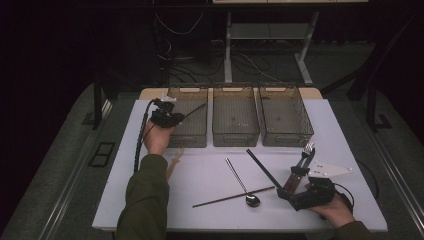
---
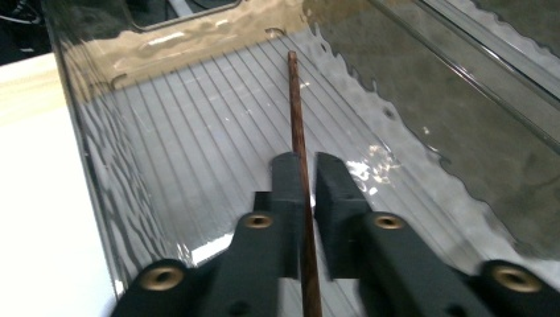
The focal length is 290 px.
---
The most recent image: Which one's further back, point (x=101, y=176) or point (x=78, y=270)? point (x=78, y=270)
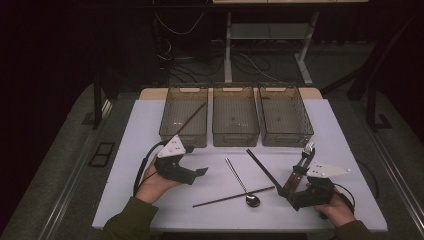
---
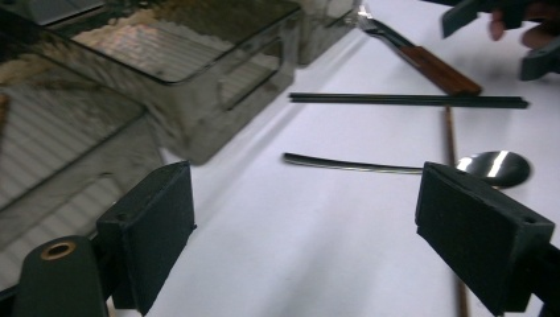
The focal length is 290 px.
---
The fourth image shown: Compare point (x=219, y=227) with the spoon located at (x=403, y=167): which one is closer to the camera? point (x=219, y=227)
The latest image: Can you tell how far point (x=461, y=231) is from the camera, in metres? around 0.076m
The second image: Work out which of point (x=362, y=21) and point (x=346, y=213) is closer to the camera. point (x=346, y=213)
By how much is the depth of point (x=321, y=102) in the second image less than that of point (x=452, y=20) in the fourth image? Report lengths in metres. 0.071m
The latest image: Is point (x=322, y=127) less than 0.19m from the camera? nope
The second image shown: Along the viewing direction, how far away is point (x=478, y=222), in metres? around 0.170m
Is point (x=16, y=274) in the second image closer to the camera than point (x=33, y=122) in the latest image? yep
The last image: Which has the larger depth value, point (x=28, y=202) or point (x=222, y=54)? point (x=222, y=54)
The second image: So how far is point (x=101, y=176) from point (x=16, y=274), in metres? around 0.105m
